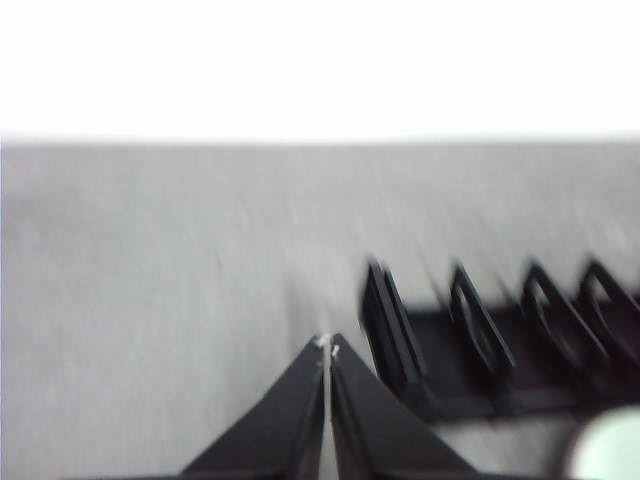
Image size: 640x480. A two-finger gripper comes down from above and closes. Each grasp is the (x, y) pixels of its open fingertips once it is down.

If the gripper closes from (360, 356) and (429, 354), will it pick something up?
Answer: Yes

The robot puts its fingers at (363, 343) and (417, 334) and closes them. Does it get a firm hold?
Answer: Yes

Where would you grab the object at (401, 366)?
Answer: [[352, 347], [422, 324]]

